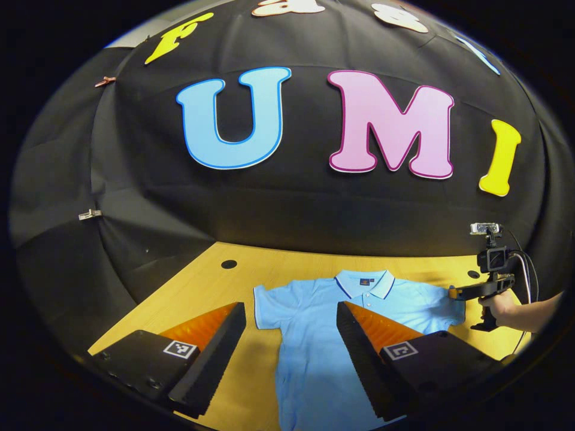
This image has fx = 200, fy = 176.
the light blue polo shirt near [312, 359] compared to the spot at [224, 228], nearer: the light blue polo shirt near [312, 359]
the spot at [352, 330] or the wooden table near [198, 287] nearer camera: the spot at [352, 330]
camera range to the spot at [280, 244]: 0.638 metres
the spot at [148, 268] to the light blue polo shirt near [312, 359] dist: 0.709 metres
